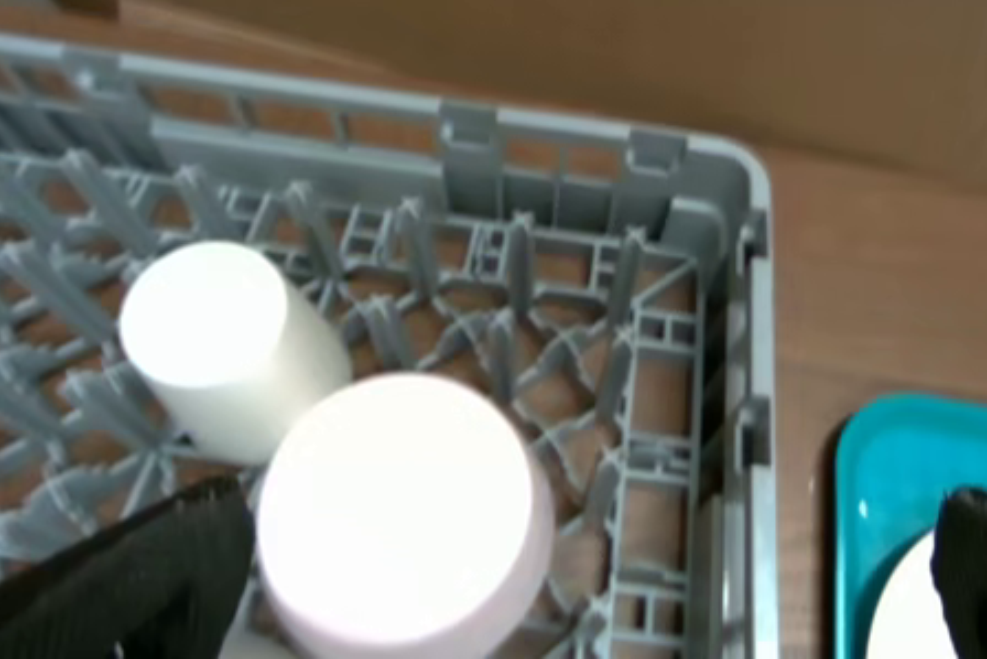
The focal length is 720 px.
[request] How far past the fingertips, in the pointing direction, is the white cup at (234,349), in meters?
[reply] 0.145 m
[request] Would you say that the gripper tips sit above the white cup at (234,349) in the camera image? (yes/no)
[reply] no
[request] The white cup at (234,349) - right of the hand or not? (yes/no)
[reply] no
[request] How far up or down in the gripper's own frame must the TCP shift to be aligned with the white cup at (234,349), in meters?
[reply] down by 0.068 m
